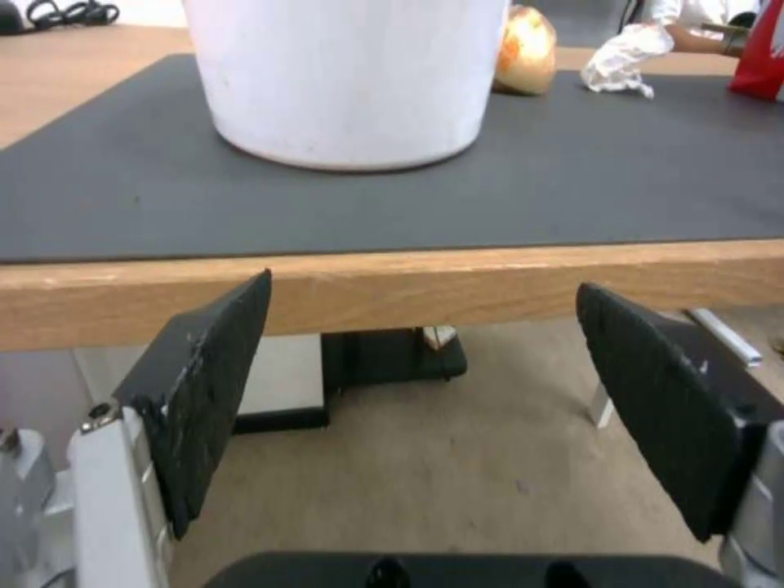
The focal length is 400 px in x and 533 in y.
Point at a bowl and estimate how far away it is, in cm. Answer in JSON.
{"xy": [344, 82], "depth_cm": 19.9}
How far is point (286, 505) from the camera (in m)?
0.947
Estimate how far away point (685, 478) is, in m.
0.084
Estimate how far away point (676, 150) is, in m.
0.295
